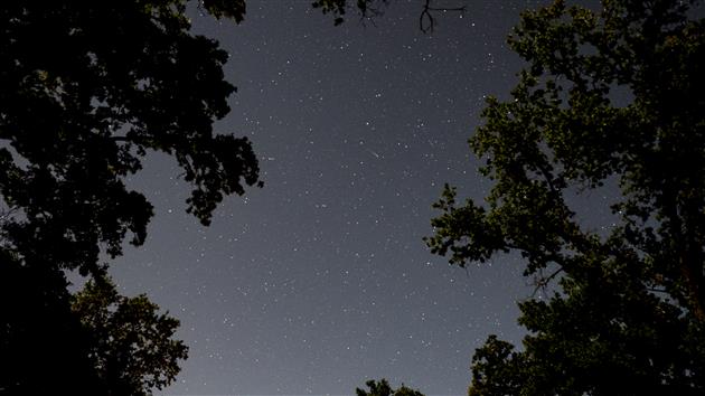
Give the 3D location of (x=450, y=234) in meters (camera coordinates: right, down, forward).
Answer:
(3.03, 1.13, 14.19)

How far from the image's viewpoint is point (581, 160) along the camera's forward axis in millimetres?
12805

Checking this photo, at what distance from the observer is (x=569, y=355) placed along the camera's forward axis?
14.2 meters

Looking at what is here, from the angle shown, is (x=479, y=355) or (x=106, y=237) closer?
(x=106, y=237)

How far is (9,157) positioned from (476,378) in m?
20.2

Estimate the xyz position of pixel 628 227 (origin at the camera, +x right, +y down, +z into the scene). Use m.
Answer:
(7.73, 0.83, 12.84)

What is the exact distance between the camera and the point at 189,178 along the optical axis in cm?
1174

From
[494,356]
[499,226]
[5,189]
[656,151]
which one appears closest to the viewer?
[5,189]

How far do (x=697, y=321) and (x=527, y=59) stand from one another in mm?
8435

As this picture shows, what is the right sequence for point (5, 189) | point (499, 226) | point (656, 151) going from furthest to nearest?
point (499, 226)
point (656, 151)
point (5, 189)

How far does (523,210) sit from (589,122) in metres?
3.04

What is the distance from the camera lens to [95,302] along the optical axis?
74.6 ft

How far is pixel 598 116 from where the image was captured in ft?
39.2

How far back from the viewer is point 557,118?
499 inches

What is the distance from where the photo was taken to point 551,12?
13820mm

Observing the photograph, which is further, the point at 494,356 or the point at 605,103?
the point at 494,356

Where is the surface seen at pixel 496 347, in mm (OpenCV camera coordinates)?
(6105, 6343, 19453)

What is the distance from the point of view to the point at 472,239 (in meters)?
14.0

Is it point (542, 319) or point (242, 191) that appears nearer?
point (242, 191)

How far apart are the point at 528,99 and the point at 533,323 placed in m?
7.78

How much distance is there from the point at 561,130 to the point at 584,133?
65cm

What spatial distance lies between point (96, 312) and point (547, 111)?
22.4 meters

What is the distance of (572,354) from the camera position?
14.1m
